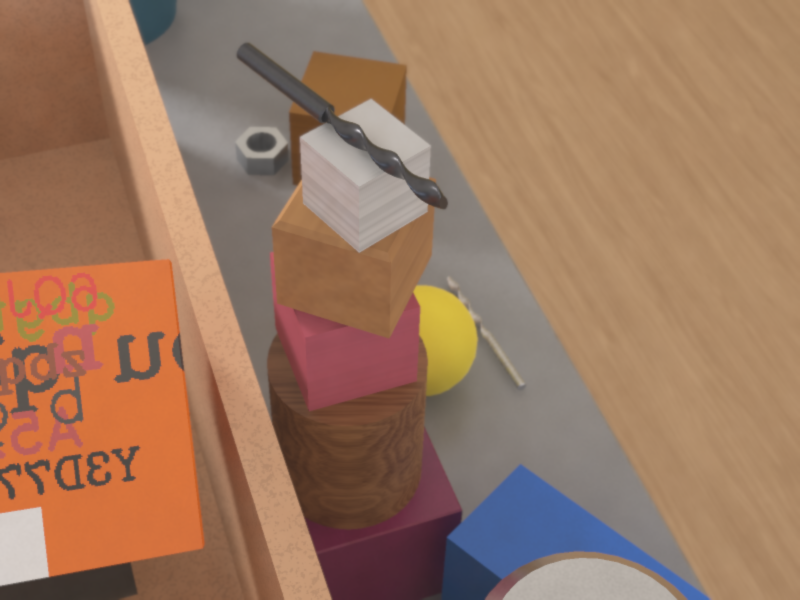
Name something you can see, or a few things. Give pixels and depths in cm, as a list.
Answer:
- cube (357, 179): 29.6 cm

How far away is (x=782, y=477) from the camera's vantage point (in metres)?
1.331

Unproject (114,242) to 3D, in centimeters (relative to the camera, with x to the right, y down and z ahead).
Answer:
(-11.4, -2.3, 52.9)

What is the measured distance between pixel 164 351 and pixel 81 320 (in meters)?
0.021

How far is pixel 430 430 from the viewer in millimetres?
476

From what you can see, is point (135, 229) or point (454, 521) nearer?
point (454, 521)

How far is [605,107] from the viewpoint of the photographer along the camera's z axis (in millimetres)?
1700

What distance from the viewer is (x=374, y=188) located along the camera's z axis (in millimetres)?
299

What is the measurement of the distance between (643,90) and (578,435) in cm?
131.4

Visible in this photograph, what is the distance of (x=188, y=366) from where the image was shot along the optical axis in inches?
16.70

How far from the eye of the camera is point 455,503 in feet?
1.308

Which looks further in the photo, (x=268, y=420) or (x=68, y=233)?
(x=68, y=233)

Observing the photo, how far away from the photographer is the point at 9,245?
0.527m

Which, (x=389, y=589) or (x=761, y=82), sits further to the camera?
(x=761, y=82)

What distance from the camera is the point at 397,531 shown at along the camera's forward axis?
393 millimetres

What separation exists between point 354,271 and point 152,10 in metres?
0.328

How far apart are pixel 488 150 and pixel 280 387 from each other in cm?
130.5

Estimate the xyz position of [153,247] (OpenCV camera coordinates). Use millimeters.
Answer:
(-84, -18, 455)
